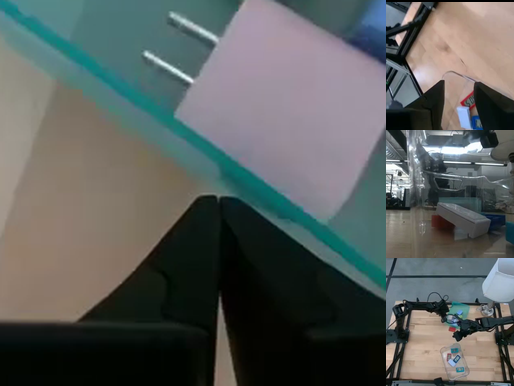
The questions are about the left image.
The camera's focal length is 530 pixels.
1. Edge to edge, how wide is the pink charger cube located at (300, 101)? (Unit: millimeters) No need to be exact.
41
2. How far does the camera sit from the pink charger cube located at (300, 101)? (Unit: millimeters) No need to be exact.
114
